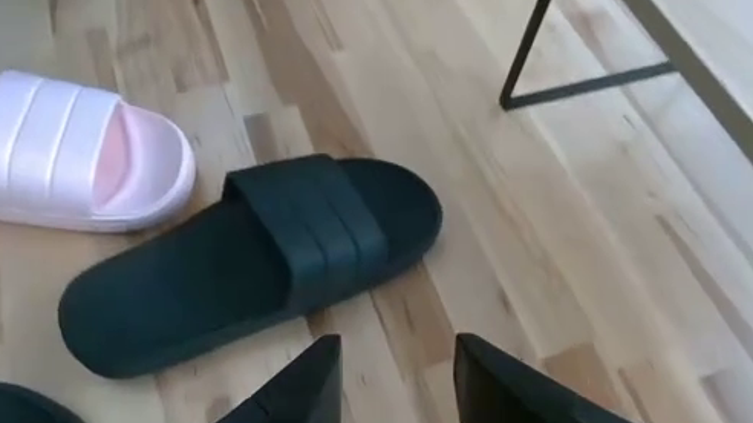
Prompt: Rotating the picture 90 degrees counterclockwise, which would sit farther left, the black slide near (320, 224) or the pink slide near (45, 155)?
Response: the pink slide

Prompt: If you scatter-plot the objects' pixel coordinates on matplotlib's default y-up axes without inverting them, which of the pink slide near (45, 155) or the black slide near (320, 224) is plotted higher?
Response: the black slide

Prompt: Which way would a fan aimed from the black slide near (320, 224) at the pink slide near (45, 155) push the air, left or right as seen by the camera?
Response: left

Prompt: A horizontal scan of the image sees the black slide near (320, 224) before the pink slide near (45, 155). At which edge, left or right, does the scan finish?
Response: left

